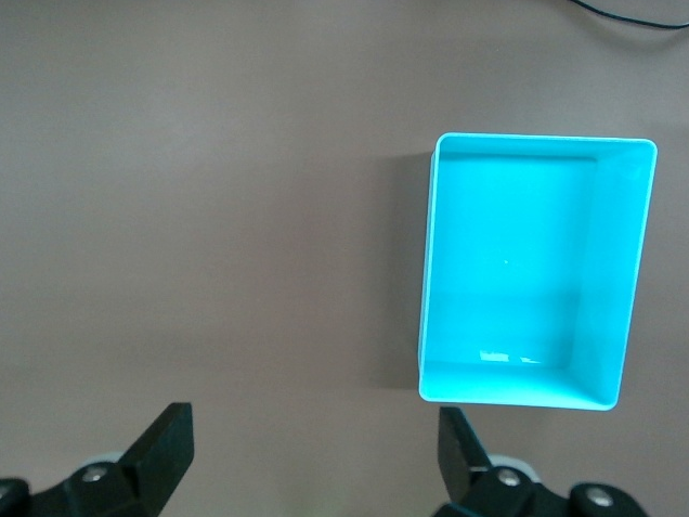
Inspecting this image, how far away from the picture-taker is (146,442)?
12.1 centimetres

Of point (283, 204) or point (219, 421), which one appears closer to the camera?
point (283, 204)

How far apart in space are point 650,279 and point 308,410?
1.719 feet

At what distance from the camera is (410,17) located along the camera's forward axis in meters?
0.534

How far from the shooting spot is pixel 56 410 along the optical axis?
0.658m

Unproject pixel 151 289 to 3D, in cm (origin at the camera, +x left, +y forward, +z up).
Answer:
(28.4, 61.5, -4.6)

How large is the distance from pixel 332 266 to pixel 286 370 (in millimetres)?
173

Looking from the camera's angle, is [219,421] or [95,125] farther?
[219,421]

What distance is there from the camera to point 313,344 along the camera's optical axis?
2.023 ft

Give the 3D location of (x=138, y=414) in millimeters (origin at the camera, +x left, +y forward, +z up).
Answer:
(323, 652, -245)

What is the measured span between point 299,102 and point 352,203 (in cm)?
15.1

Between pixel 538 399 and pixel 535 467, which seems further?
pixel 535 467

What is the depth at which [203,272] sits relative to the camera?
0.607 metres

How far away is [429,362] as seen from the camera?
61.4 centimetres

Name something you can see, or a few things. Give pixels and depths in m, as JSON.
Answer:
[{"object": "turquoise bin", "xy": [615, 270], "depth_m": 0.512}]

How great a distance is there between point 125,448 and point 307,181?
513 millimetres

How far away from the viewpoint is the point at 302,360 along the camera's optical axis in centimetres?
62.2

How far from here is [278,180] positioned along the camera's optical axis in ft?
1.899
